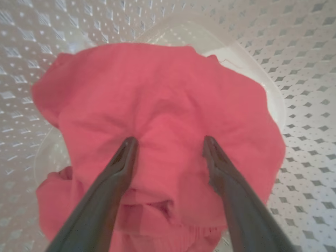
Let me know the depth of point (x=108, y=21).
11.0cm
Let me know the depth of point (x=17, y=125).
11.3cm
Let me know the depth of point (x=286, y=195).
13.9cm
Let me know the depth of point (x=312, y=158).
13.3cm
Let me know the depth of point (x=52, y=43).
9.2cm
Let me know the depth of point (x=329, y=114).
12.3cm
